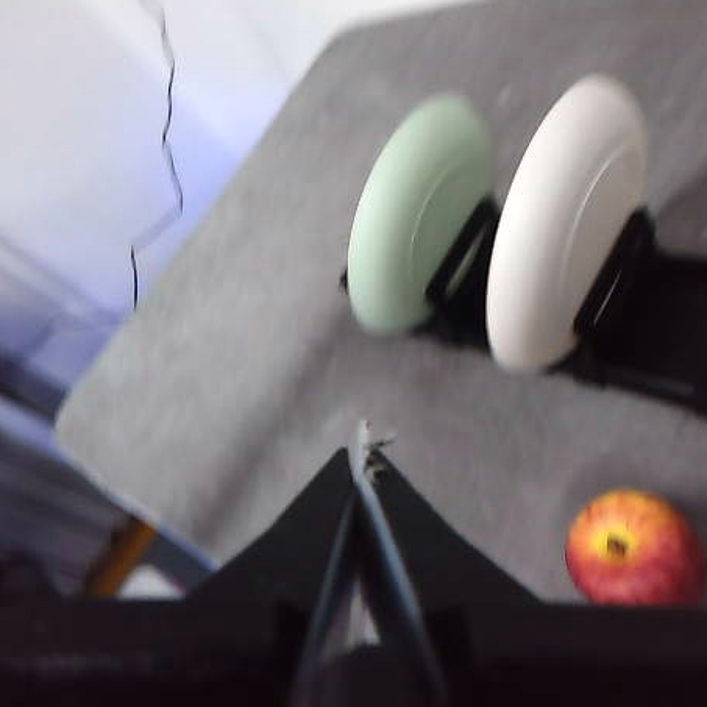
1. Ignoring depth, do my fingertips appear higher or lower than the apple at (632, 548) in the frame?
The fingertips are higher in the frame.
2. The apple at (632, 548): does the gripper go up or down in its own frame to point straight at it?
Go down.
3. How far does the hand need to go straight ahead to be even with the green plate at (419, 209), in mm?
Close to 394 millimeters.
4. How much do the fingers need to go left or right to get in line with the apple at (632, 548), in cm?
About 14.7 centimeters to the right.
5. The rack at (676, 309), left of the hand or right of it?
Going by the photo, right.
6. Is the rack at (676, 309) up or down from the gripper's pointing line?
You'd move down.
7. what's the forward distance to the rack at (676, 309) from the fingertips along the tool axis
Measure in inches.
Still 14.4 inches.
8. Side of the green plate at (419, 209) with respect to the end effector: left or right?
I'm going with right.
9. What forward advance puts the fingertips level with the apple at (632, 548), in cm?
19.7 centimeters more.
